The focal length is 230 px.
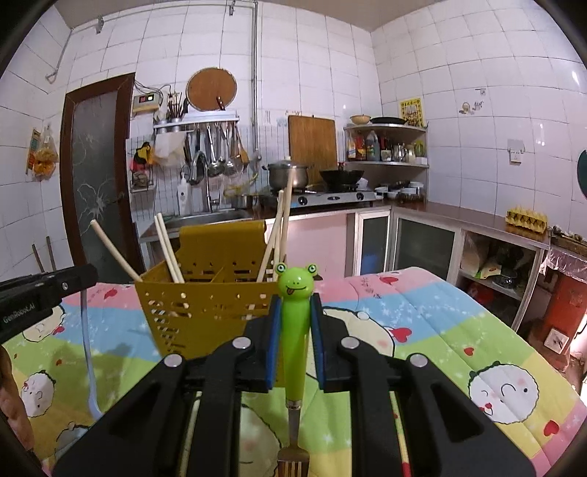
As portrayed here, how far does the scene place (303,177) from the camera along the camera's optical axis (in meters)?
1.31

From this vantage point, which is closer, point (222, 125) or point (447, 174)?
point (222, 125)

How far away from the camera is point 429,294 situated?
0.32m

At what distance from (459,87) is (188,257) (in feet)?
6.77

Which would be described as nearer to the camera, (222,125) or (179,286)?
(179,286)

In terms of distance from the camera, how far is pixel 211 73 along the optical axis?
3.960 feet

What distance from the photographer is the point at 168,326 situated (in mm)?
189

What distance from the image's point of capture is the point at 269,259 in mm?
240

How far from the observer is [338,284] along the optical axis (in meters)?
0.40

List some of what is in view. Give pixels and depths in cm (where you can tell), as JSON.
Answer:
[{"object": "pastel cloth", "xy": [421, 330], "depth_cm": 25.5}, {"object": "light blue spoon", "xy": [87, 352]}, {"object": "egg tray", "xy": [527, 218]}, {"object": "green frog-headed fork", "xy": [295, 330], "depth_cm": 10.9}, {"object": "yellow perforated utensil holder", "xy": [206, 304], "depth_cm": 18.0}]

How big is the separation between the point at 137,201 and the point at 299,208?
3.653ft

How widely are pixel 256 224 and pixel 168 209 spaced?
1412mm

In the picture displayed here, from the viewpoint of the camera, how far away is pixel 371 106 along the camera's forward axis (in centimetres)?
186.4

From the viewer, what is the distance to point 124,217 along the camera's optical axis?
4.093 ft

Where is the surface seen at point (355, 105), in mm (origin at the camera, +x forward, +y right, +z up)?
(1784, 571, 1270)

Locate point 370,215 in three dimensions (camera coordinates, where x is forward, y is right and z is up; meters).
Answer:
(1.384, 0.487, 0.163)

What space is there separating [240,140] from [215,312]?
1491mm

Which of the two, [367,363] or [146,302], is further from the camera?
[146,302]
